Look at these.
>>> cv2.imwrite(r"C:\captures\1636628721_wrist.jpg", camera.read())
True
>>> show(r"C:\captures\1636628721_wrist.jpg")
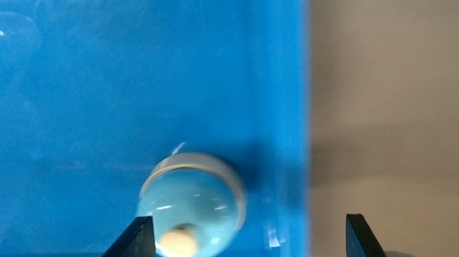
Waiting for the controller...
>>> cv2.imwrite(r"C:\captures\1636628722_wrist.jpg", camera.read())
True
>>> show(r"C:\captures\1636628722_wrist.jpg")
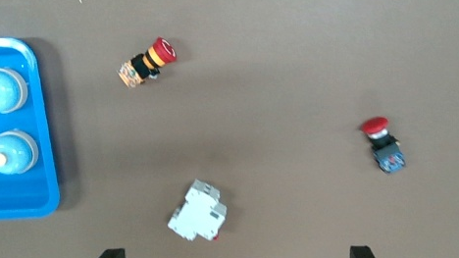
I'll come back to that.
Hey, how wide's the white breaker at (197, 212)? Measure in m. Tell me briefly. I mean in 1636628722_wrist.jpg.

I'd put it at 0.063 m.

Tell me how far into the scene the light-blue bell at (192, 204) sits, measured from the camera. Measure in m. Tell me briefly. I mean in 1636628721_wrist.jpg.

Roughly 0.172 m from the viewpoint.

